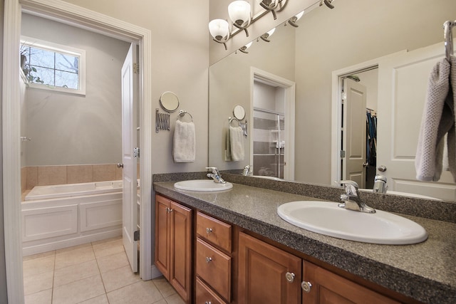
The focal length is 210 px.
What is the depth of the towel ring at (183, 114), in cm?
193.0
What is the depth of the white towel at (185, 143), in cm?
187.3
